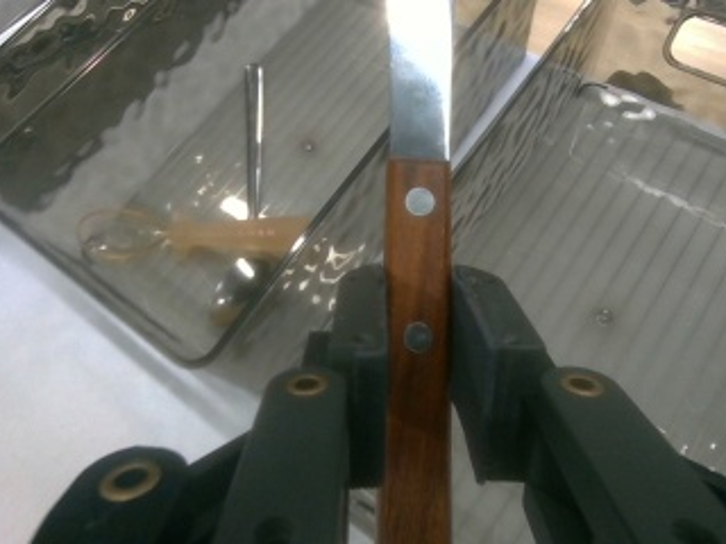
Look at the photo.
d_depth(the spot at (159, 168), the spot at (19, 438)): 5 centimetres
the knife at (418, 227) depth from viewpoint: 9 centimetres
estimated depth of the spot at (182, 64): 28 centimetres
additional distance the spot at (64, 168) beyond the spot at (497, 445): 18 centimetres
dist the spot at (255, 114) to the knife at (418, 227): 25 centimetres
